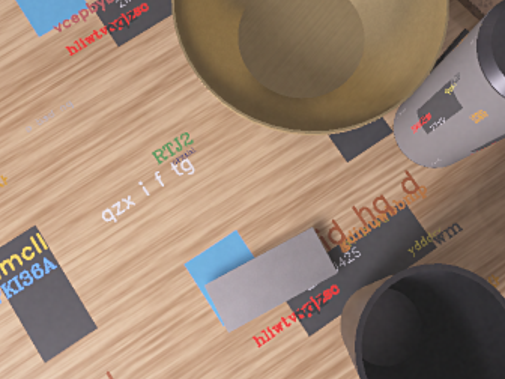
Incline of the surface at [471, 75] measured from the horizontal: 90 deg
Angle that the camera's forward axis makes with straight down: 9 deg
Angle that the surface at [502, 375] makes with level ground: 83 deg
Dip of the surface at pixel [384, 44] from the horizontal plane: 41 deg
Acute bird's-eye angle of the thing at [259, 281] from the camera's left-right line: 28 deg
